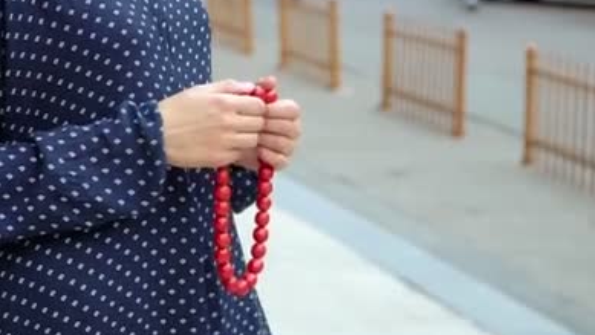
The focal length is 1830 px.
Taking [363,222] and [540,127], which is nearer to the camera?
[363,222]

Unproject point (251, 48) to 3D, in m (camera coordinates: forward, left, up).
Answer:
(15.02, 0.38, 0.98)

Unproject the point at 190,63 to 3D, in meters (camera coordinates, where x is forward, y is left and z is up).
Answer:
(2.40, 0.14, 0.14)

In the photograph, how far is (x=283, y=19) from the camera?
1399 centimetres

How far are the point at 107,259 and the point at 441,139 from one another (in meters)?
8.83

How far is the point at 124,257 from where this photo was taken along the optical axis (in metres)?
2.31

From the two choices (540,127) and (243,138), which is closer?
(243,138)

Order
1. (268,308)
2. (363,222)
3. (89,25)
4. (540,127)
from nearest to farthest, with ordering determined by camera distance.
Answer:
(89,25), (268,308), (363,222), (540,127)

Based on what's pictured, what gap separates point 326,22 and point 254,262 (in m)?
11.2

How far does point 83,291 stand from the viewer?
229 cm

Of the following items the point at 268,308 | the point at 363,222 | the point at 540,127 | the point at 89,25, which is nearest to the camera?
the point at 89,25

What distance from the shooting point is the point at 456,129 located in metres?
11.1

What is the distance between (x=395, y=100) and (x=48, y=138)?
32.8 feet

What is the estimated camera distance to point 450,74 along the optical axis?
1217cm

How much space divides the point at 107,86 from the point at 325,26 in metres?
11.2

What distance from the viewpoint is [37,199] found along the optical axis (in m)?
2.22

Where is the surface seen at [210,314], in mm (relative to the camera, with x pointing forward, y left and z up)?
(2378, 113, -191)

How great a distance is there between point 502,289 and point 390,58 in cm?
487

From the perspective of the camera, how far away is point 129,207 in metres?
2.25

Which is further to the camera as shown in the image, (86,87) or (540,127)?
(540,127)

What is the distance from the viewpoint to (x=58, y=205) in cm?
222

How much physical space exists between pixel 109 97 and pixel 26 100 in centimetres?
10

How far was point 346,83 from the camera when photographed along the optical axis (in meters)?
13.4
